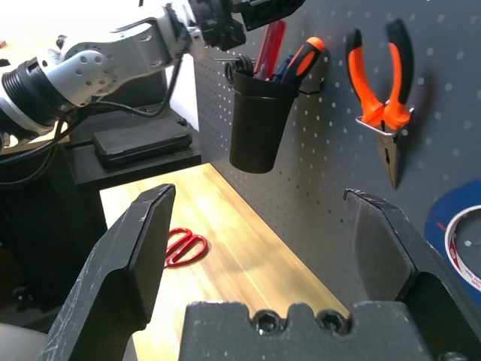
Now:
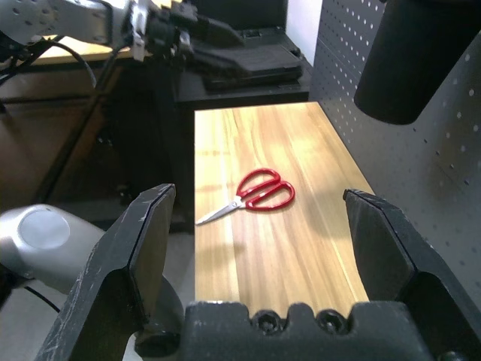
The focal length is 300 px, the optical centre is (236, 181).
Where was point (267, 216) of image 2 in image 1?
[188, 268]
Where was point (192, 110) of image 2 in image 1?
[97, 190]
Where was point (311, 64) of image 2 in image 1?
[198, 131]
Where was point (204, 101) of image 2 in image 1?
[105, 179]
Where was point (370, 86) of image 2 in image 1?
[238, 151]
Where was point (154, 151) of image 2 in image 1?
[57, 238]
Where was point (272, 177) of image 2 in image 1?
[184, 234]
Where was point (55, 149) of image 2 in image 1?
out of view
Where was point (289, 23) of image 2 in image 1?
[171, 98]
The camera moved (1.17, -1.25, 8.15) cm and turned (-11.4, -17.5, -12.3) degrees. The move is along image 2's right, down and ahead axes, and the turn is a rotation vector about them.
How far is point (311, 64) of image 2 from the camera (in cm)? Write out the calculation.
Match in image 1: (198, 131)
Lens distortion: small
Without the rotation = (198, 131) rotated by (11.4, 17.5, 12.3) degrees = (310, 68)
Disparity in y = 68 - 64 = 4 px, too small to triangulate
Depth by eye ~ 110.5 cm
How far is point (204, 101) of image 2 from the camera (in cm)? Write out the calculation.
Match in image 1: (105, 179)
Lens distortion: small
Without the rotation = (105, 179) rotated by (11.4, 17.5, 12.3) degrees = (211, 104)
Disparity in x = 211 - 204 = 7 px, too small to triangulate
Depth by eye ~ 94.2 cm
